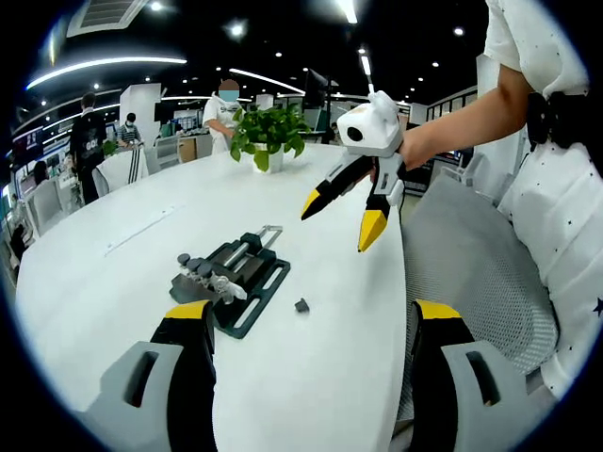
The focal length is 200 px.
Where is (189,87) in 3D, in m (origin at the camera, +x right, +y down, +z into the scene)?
(-3.692, -4.094, 4.371)

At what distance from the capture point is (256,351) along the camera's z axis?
178 millimetres

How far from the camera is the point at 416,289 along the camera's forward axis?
27.2 centimetres

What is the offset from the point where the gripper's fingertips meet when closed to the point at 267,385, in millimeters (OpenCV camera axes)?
(-44, 108, 27)

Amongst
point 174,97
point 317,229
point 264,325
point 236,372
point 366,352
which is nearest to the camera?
point 236,372

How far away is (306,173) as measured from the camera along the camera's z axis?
83.2cm

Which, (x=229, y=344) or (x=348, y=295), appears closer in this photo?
(x=229, y=344)

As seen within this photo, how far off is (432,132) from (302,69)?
5958mm

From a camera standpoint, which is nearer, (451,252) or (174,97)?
(451,252)

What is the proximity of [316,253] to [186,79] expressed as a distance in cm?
657.8

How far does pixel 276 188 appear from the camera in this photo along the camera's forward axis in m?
0.648

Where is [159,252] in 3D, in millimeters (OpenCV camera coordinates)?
(-293, 68, 308)

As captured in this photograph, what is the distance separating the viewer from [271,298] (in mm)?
251

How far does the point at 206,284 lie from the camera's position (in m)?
0.203

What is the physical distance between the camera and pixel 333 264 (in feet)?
1.064

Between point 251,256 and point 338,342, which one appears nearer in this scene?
point 338,342

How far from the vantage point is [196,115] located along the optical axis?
5043 mm

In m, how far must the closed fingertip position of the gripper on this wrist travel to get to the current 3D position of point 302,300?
0.129

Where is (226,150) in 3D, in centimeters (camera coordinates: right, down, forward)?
(-68.5, -57.2, 150.3)

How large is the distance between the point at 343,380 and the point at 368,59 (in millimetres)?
5430

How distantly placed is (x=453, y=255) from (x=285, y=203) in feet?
1.389

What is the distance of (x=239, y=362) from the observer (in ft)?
0.533

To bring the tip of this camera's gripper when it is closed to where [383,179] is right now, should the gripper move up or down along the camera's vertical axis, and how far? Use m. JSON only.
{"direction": "up", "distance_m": 0.107}

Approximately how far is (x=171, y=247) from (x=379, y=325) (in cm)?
39.1

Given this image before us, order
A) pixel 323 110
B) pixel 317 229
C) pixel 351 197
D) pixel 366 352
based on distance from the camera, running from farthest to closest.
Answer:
pixel 323 110 → pixel 351 197 → pixel 317 229 → pixel 366 352

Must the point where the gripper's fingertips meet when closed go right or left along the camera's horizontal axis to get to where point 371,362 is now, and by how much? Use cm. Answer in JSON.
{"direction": "right", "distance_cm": 6.6}

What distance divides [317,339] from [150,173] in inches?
47.67
